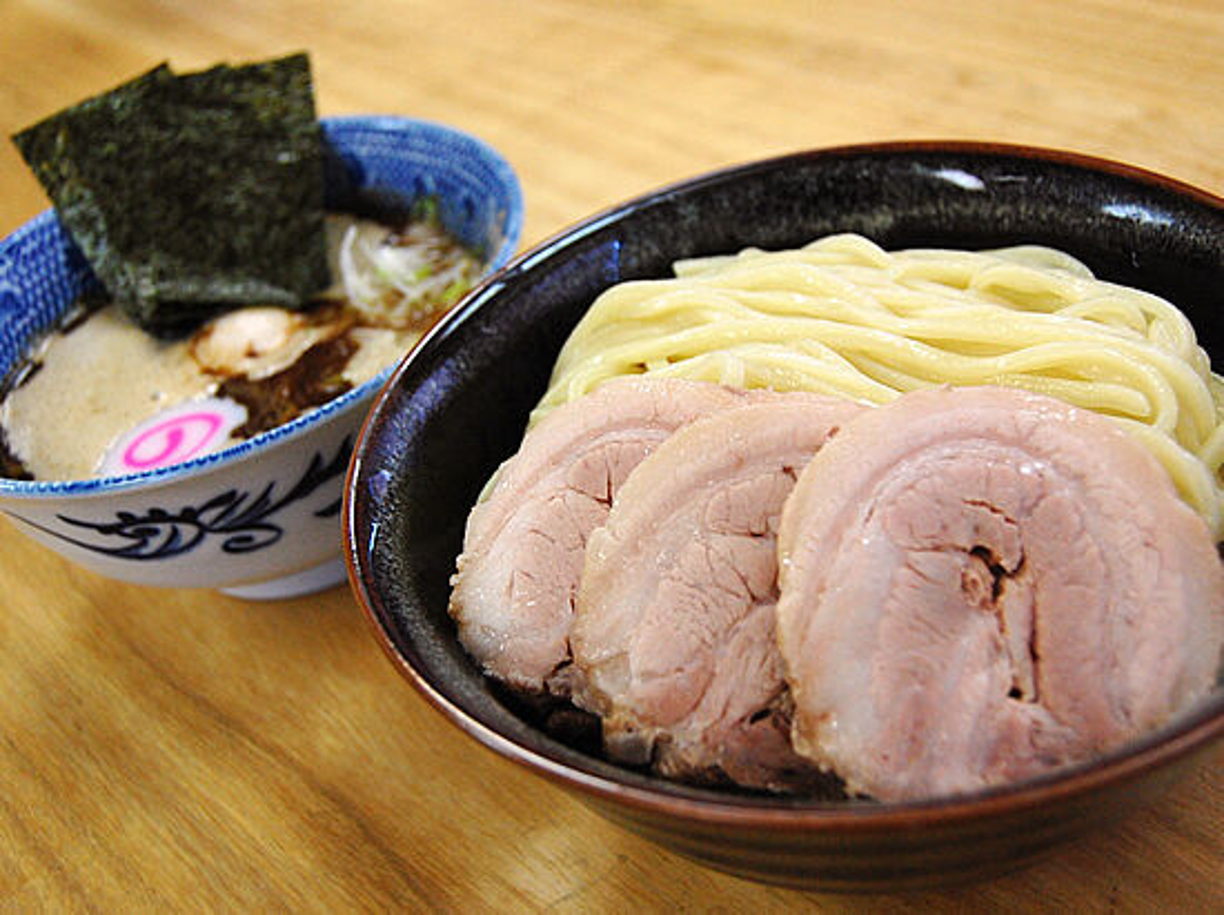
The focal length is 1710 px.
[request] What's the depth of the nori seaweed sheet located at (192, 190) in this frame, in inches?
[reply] 21.9
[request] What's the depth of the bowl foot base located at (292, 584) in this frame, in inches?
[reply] 18.9
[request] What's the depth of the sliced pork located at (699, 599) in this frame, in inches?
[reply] 14.5
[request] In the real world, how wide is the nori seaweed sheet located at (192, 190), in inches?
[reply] 3.4
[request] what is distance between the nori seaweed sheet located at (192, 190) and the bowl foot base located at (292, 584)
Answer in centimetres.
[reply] 15.3
